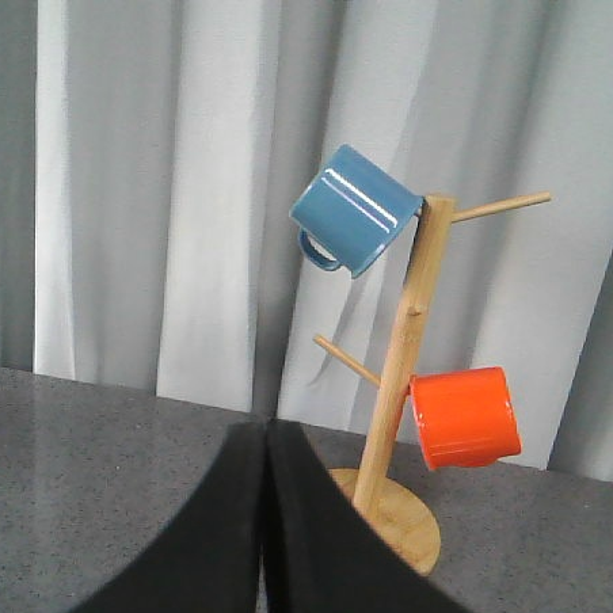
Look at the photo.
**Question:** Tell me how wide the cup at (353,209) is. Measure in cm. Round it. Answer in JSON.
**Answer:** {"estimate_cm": 7}

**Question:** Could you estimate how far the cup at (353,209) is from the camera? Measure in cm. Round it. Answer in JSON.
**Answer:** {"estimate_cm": 44}

